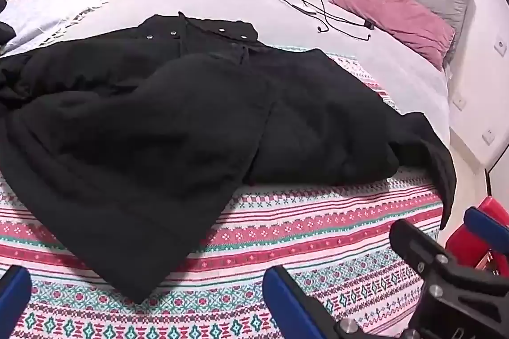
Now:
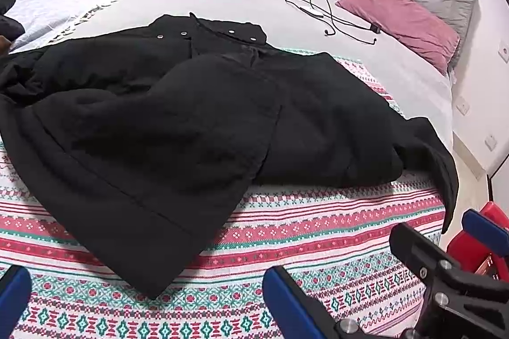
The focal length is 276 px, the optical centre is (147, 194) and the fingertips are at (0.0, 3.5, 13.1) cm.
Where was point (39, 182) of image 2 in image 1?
[25, 187]
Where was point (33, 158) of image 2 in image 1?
[20, 163]
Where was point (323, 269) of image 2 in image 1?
[317, 269]
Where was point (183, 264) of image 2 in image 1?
[170, 268]
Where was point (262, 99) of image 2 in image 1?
[252, 97]
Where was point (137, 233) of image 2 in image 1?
[123, 236]
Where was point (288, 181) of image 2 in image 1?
[279, 180]
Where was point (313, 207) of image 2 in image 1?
[306, 206]
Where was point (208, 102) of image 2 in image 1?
[196, 102]
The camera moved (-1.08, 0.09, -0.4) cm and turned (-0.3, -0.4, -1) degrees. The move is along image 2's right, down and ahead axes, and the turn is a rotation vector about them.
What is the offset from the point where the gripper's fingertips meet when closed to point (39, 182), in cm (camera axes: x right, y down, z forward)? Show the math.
Same point in image 1: (25, 187)
Lens distortion: too large to triangulate
Depth ≈ 24.7 cm
Right of the camera ≈ -10.2 cm
Down from the camera ≈ -1.1 cm
Offset = (right, down, depth) - fingertips = (-10.2, -1.1, 24.7) - (0.0, 3.5, 13.1) = (-10.2, -4.6, 11.6) cm
Between the fingers? no
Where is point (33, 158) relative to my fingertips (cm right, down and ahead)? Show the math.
Same point in image 1: (20, 163)
Lens distortion: too large to triangulate
Depth ≈ 26.5 cm
Right of the camera ≈ -11.7 cm
Down from the camera ≈ -3.6 cm
Offset = (right, down, depth) - fingertips = (-11.7, -3.6, 26.5) - (0.0, 3.5, 13.1) = (-11.7, -7.1, 13.4) cm
Between the fingers? no
